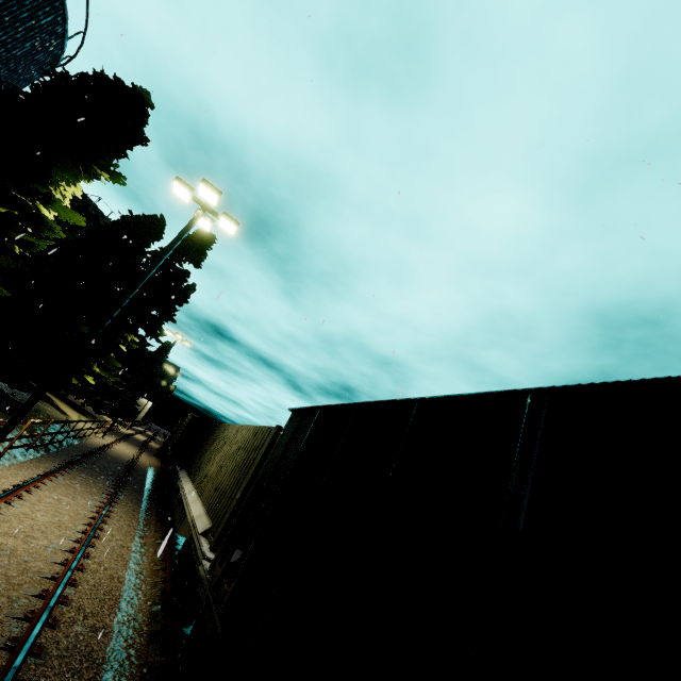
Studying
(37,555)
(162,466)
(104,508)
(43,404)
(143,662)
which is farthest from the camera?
(162,466)

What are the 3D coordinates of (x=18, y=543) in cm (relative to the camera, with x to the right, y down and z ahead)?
(-624, 393, 661)

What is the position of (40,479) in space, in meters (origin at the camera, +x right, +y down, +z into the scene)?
(-9.09, 4.21, 10.33)

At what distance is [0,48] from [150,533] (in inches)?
660

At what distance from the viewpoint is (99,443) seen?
77.5 feet

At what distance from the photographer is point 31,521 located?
7.70m

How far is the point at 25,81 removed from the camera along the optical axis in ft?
45.2

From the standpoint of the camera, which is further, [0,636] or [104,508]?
[104,508]

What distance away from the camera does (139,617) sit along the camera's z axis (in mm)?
6336

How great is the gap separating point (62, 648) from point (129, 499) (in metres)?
10.3

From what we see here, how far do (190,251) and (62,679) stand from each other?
29.5m

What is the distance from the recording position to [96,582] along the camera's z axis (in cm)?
667

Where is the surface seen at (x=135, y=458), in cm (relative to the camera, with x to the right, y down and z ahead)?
(-1491, 856, 2478)

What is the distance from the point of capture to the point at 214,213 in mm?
11969

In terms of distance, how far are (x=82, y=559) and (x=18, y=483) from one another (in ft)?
12.4

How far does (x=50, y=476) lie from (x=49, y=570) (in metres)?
6.54

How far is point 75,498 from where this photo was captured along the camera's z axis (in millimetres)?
10570

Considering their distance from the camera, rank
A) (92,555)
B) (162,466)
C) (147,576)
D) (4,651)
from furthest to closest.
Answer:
(162,466), (147,576), (92,555), (4,651)

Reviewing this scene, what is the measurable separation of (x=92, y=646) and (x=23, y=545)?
2.97m

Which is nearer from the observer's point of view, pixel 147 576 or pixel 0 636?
pixel 0 636

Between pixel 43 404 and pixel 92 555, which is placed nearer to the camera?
pixel 92 555

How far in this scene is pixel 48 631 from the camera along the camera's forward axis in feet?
15.7

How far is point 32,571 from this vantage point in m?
5.95
